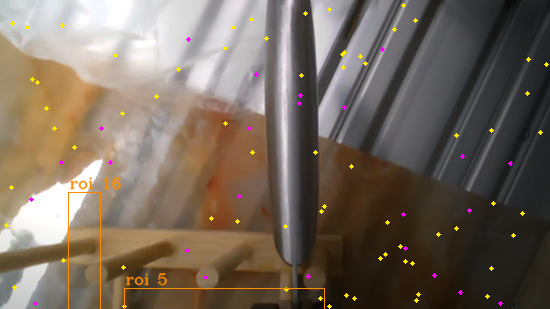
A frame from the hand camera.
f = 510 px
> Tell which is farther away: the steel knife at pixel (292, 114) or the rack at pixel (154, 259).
the rack
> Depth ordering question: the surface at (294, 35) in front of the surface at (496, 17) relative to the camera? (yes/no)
yes
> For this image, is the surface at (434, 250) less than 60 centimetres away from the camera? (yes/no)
yes
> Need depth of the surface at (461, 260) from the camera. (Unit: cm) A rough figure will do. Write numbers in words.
twenty-nine centimetres
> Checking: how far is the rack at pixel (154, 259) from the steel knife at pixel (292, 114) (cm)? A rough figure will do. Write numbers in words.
fifteen centimetres
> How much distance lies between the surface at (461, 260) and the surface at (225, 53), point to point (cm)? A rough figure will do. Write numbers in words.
eighteen centimetres
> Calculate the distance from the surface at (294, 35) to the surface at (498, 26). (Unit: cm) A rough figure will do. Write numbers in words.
twenty centimetres
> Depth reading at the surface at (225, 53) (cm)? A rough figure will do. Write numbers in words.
thirty-one centimetres
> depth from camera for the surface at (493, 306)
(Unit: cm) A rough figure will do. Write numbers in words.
twenty-nine centimetres
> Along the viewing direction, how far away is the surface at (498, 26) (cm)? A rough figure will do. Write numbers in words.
thirty centimetres
